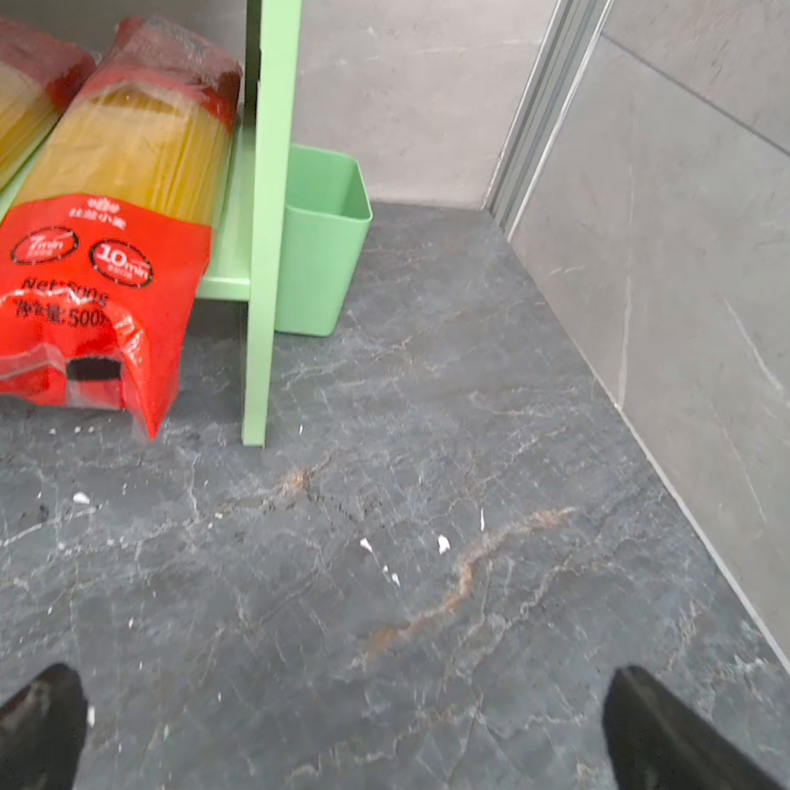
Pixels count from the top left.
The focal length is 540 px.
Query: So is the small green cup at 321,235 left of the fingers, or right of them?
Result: Left.
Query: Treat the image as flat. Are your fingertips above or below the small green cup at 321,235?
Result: Below.
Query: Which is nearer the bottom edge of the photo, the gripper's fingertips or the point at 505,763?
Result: The point at 505,763.
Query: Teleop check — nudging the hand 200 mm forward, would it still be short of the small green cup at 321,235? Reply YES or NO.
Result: YES.
